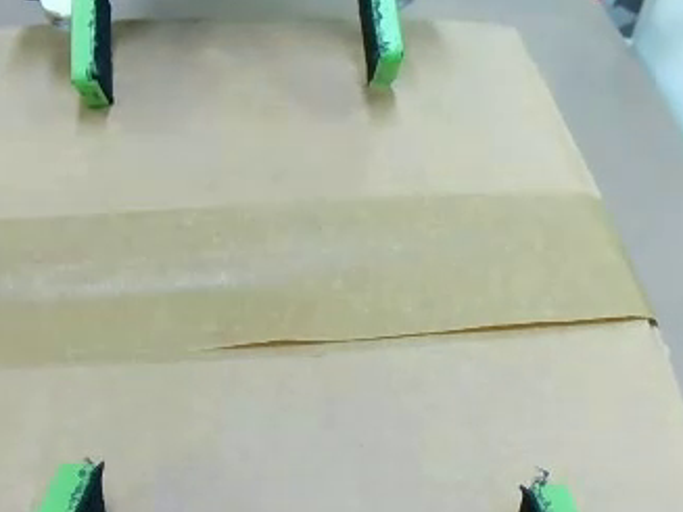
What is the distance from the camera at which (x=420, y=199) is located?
20.1cm

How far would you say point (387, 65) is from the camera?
217 mm

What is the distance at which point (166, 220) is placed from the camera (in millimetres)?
186

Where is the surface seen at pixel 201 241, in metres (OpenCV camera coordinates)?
(-0.034, -0.004, 0.183)

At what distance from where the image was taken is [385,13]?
0.694ft

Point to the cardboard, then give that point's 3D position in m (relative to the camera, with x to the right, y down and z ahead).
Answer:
(276, 485), at (-0.013, 0.046, 0.145)

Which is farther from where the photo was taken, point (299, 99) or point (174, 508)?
point (299, 99)

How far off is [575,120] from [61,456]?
1.118 ft

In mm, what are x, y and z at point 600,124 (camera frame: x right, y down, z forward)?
(145, -75, 403)

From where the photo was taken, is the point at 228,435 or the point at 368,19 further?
the point at 368,19

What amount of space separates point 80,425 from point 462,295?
0.308 ft

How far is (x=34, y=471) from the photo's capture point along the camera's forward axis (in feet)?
0.461

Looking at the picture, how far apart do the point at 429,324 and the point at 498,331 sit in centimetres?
1.7

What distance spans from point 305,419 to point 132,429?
37 millimetres

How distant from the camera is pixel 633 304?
0.607 feet

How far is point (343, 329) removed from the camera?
0.563ft

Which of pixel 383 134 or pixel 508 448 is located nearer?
pixel 508 448

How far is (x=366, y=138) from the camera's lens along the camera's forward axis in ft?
0.707
